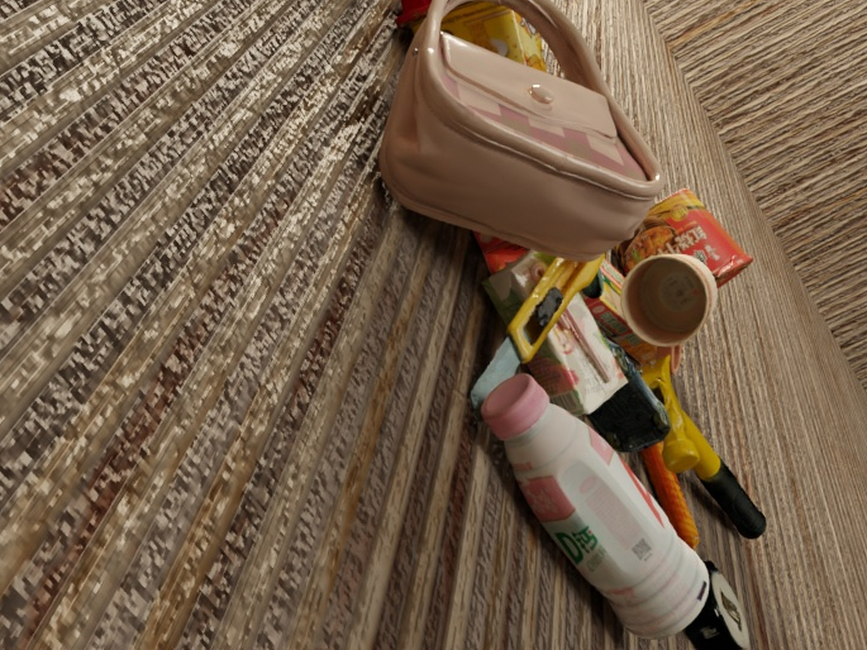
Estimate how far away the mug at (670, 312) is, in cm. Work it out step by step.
Endpoints: (630, 330), (707, 266)
True size ≈ 9.6 cm
Apparent size = √((707 − 630)² + (330 − 266)²) = 100 px
Focal length ≈ 1160 px
Distance = focal length × true size / apparent size = 1160 × 9.6 / 100 = 111.4 cm
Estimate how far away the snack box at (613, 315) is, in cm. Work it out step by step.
Endpoints: (602, 261), (659, 358)
True size ≈ 10.9 cm
Apparent size = √((659 − 602)² + (358 − 261)²) = 113 px
Distance = focal length × true size / apparent size = 1160 × 10.9 / 113 = 111.9 cm
